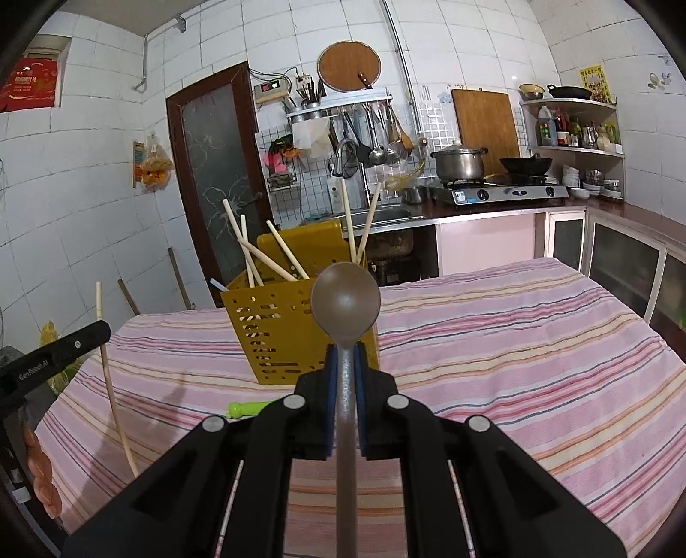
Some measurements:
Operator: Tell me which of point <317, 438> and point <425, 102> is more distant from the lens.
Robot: It's point <425, 102>.
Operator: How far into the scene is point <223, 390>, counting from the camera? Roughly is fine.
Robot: 29 centimetres or so.
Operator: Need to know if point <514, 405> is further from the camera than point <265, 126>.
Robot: no
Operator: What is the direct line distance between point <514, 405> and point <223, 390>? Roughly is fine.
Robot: Best guess: 33 centimetres.
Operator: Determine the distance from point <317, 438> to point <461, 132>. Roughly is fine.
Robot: About 169 centimetres.
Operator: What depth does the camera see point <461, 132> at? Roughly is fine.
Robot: Roughly 128 centimetres from the viewpoint.
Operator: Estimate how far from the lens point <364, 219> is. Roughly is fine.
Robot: Its depth is about 118 centimetres.
